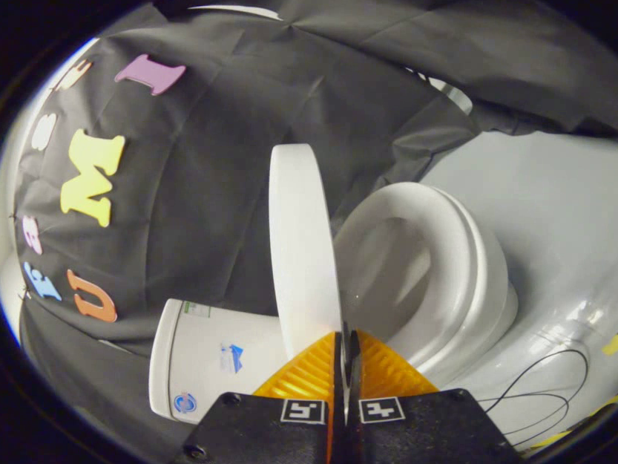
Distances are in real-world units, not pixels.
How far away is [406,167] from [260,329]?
36.54 inches

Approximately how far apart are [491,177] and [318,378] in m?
0.82

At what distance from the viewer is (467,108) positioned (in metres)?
0.77

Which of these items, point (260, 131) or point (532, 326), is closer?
point (532, 326)

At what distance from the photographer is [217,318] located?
53.0 centimetres

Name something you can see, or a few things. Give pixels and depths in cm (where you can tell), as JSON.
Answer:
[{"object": "pale glossy floor", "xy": [571, 213]}, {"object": "white tank", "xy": [206, 361], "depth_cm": 39.0}, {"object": "open bowl", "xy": [385, 280]}, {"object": "thin black cable", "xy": [553, 395]}, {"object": "white seat ring", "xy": [452, 266]}, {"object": "black cloth wall", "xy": [222, 190], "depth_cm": 89.4}]

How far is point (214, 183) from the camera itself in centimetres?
87.4

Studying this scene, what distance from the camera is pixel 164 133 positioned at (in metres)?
0.71

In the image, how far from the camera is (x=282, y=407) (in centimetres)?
6.0

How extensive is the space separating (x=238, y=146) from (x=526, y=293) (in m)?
1.06

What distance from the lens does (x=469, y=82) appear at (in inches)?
16.70

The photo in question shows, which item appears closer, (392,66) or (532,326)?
(532,326)

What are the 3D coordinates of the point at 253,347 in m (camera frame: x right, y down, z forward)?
(-0.139, 0.300, 0.479)

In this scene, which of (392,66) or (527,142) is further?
(392,66)

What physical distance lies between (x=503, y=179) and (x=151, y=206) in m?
1.27

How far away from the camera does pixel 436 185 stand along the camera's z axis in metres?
0.85

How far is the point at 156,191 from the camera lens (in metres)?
0.79

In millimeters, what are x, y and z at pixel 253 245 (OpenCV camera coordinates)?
(-245, 65, 1028)
